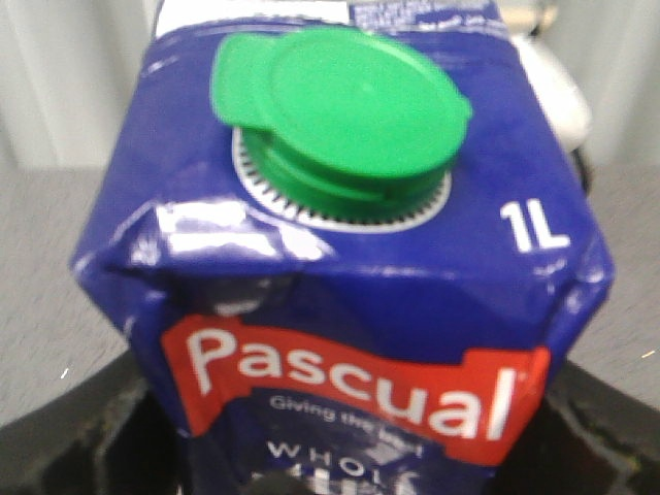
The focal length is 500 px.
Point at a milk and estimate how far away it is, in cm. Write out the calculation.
Pixel: (340, 259)
Edges: (76, 247), (606, 247)
Apparent span = 606 - 76 = 530 px
True span ≈ 6.2 cm
Depth = focal length · true span / apparent span = 500 · 6.2 / 530 = 5.8 cm
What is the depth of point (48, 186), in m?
0.505
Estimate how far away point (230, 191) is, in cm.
6.0
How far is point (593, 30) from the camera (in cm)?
48.7
